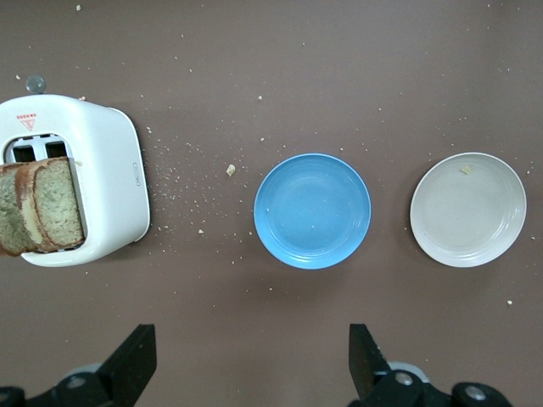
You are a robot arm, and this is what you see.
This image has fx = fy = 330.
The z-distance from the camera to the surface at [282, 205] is 57.0 cm.
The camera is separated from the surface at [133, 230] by 51.2 cm.
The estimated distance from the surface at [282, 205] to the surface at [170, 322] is 30.4 cm.
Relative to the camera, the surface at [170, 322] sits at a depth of 60.9 cm.
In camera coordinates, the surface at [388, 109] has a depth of 55.3 cm.
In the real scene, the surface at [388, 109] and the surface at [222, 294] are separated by 43.5 cm, point to point.
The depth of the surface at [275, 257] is 58.9 cm.
